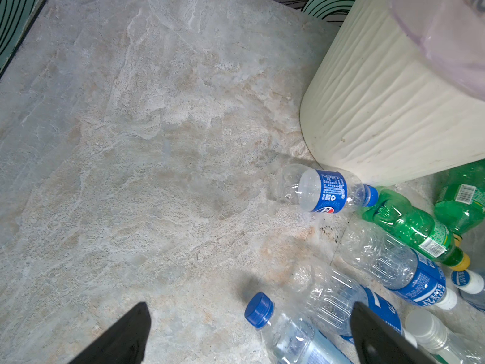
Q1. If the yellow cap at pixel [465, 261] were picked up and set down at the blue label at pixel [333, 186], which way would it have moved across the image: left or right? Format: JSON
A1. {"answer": "left"}

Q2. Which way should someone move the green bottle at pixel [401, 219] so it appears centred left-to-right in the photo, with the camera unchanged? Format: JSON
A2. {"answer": "left"}

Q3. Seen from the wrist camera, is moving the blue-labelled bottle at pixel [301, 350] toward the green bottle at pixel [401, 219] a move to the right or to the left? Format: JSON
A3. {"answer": "right"}

